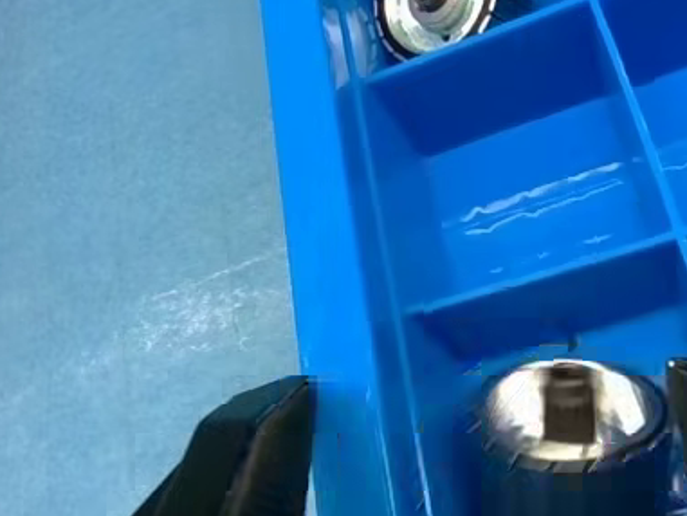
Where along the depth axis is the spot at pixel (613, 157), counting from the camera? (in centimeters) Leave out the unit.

15.5

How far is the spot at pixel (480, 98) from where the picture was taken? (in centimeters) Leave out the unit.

15.7

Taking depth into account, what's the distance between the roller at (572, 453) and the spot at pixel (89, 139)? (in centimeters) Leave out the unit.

20.8

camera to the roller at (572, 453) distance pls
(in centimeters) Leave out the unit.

10.0

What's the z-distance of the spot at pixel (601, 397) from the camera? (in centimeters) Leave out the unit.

10.4

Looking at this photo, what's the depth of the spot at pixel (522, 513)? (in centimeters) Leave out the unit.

10.5

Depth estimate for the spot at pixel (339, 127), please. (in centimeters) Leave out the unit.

12.7

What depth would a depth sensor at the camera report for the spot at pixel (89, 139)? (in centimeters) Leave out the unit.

25.6

